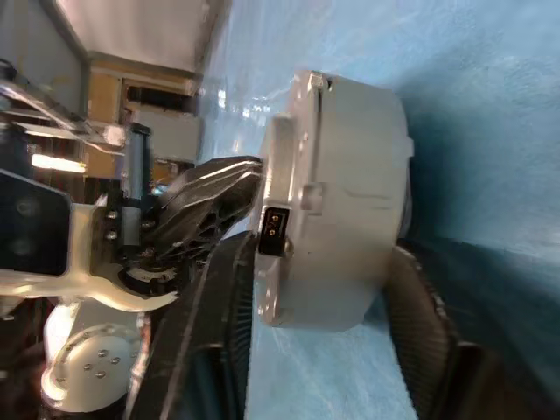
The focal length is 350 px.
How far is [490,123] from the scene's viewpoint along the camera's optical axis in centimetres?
9.1

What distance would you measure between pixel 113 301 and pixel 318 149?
0.145m

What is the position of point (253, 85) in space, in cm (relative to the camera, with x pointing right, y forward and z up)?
(-2.4, 37.0, 13.4)

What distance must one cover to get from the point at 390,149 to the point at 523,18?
46 millimetres

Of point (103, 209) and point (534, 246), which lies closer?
point (534, 246)

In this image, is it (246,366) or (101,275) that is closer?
(246,366)

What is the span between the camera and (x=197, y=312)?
0.067 metres

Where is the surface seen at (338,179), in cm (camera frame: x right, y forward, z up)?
(1.5, 8.3, 0.7)

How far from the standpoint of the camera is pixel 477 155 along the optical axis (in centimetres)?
9.3

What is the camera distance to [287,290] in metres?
0.092

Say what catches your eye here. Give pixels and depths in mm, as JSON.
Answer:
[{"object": "motor housing", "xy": [337, 201], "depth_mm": 83}]

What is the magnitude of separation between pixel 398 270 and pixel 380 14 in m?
0.120

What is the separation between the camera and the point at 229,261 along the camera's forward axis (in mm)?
80

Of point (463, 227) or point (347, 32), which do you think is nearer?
point (463, 227)

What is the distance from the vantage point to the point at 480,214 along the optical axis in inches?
3.54

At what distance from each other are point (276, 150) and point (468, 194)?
54 millimetres

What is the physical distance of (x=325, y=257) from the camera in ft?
0.283

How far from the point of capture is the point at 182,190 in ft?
0.459
